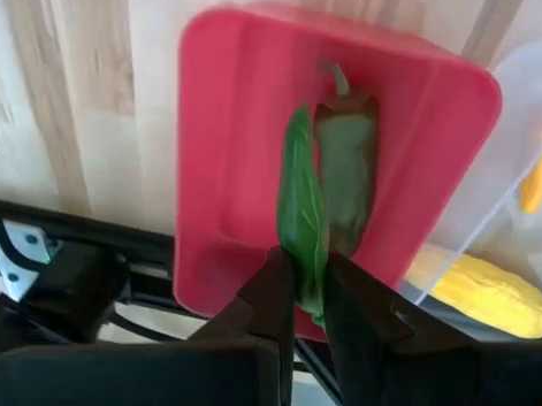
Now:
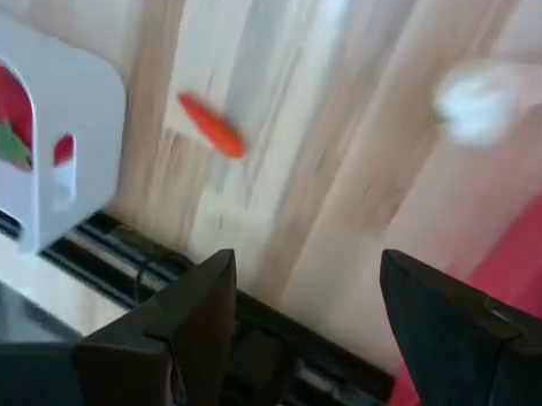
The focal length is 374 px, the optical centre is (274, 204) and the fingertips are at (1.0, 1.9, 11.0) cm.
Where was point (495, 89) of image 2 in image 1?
out of view
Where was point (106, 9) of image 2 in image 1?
out of view
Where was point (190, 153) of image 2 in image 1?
out of view
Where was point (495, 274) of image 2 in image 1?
[210, 110]
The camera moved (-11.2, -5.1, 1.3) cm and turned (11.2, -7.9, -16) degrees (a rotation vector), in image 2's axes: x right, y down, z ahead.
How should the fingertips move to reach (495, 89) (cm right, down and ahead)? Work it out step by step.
Same point in image 1: out of view, so can't triangulate
Depth by eye ≈ 16.0 cm
Right of the camera ≈ 9.6 cm
Down from the camera ≈ -5.0 cm
Offset = (right, down, depth) − fingertips = (9.6, -5.0, 16.0) − (1.0, 1.9, 11.0) = (8.6, -6.9, 5.0) cm
Between the fingers? no
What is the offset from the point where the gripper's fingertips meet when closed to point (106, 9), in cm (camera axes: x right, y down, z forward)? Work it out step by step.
Same point in image 1: out of view, so can't triangulate
Depth by eye ≈ 25.8 cm
Right of the camera ≈ -11.7 cm
Down from the camera ≈ -13.6 cm
Offset = (right, down, depth) − fingertips = (-11.7, -13.6, 25.8) − (1.0, 1.9, 11.0) = (-12.7, -15.5, 14.8) cm
Between the fingers? no
